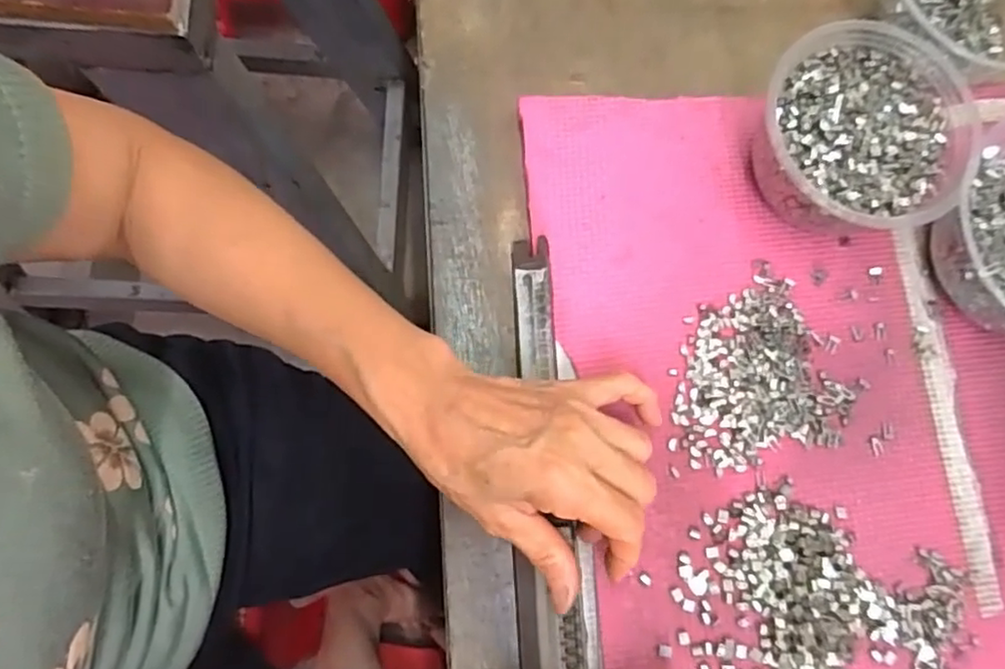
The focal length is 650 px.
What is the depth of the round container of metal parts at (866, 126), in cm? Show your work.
Endpoints: (756, 129), (982, 128)
Physical size ≈ 12.9 cm
Size in the image = √((982 − 756)² + (129 − 128)²) = 226 px
Depth = focal length × physical size / size in the image = 650 × 12.9 / 226 = 37.1 cm
